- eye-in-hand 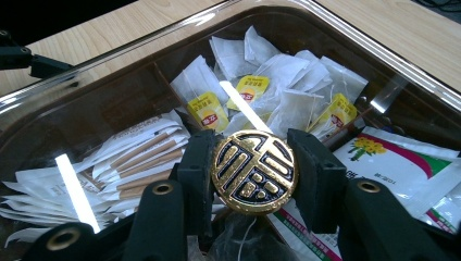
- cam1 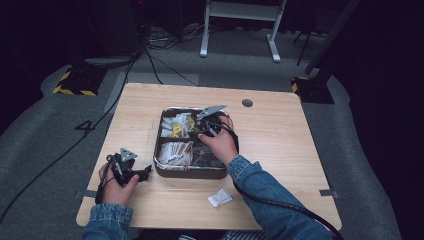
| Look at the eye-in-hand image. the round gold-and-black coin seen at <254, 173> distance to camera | 90 millimeters |
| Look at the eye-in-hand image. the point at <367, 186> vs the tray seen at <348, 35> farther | The tray seen at <348, 35> |
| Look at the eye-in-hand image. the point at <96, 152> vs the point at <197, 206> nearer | The point at <197, 206> |
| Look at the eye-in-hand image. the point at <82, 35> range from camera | 302 millimeters |
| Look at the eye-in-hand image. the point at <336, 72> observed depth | 177 millimeters |
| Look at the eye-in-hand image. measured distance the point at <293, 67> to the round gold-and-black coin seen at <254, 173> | 111 millimeters |
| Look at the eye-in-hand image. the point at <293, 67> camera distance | 172 millimeters |
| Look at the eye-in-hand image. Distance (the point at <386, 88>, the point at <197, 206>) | 158 millimeters |
